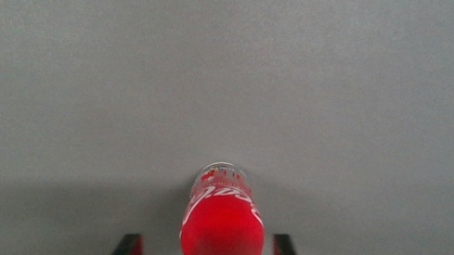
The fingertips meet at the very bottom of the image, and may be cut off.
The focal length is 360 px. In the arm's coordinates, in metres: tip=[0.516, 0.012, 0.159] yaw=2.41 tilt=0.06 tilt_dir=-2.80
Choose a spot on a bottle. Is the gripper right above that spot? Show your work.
Bottle: pixel (221, 225)
Going straight down, the gripper lands at: (205, 221)
Offset right in the image ≈ 0.008 m
Offset up in the image ≈ -0.002 m
Image right, in the arm's axes = (cos(yaw), sin(yaw)) = (cos(2.41), sin(2.41)) = (-0.744, 0.668)
Image up, in the arm's axes = (-sin(yaw), cos(yaw)) = (-0.668, -0.744)
Move = offset right · image right + offset up · image up = 0.008 · (-0.744, 0.668) + (-0.002) · (-0.668, -0.744) = (-0.005, 0.007) m
New position = tip + move = (0.516, 0.012) + (-0.005, 0.007) = (0.511, 0.019) m
Distance to move = √((-0.005)² + 0.007²) = 0.009 m
Lined up (within 0.02 m)? 0.009 < 0.02, so yes
